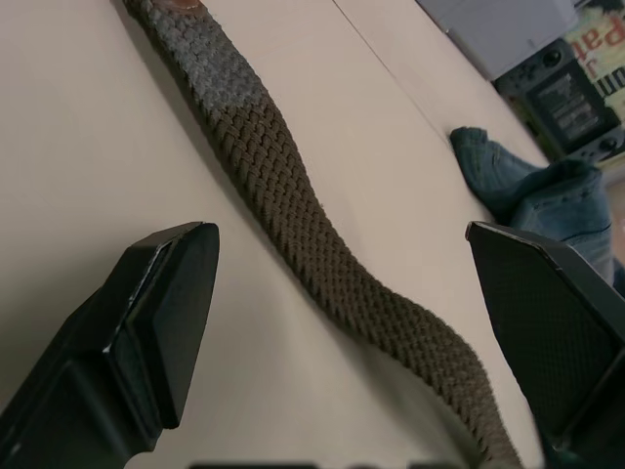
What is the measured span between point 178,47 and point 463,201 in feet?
0.676

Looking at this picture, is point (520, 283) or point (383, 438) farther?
point (383, 438)

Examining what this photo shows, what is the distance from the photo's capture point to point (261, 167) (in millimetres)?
124

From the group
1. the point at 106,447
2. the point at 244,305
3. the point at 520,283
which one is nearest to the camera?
the point at 106,447

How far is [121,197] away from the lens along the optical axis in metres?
0.095

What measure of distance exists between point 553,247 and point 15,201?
0.358ft

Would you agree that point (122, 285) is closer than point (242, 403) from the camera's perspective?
Yes

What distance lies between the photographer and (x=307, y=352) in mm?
111

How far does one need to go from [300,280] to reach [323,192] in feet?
0.124

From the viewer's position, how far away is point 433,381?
12.3 centimetres

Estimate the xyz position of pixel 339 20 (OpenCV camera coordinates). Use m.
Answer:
(0.018, -0.137, 0.246)

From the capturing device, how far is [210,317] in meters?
0.096

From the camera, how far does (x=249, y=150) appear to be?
124 mm

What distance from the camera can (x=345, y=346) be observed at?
123mm

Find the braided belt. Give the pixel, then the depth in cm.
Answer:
(293, 206), 12.6 cm

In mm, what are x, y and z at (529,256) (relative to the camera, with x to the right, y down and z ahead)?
(43, 5, 74)

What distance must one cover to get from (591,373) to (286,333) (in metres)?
0.072

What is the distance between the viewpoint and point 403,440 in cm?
11.9
